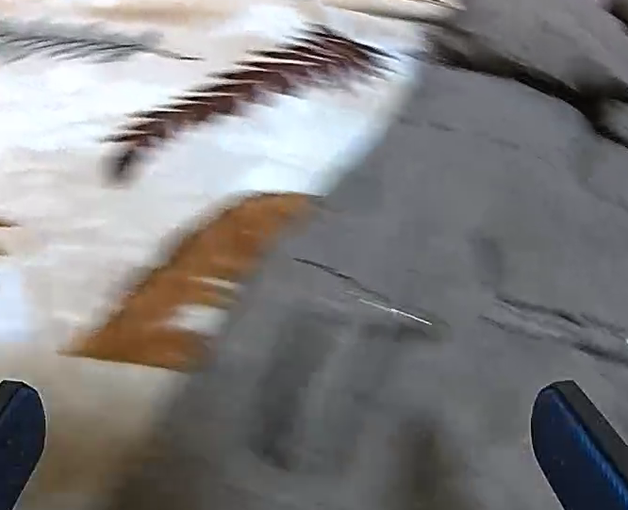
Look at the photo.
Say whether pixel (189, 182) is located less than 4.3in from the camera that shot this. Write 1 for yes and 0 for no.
0
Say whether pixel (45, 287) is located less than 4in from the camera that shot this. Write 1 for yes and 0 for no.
0
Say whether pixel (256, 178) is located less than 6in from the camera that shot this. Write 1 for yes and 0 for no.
0
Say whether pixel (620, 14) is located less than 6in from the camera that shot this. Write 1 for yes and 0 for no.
0
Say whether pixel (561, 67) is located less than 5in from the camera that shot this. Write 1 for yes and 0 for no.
0
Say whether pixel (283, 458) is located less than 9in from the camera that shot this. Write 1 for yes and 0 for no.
1
